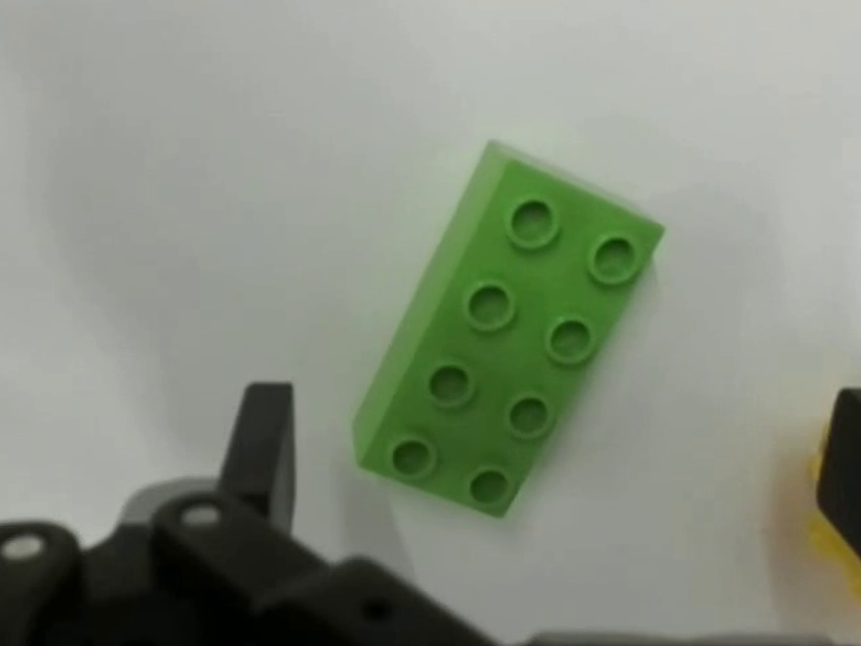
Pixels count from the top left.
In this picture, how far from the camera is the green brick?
around 17.9 cm
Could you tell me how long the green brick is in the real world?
around 6.5 cm
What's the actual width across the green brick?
around 3.6 cm
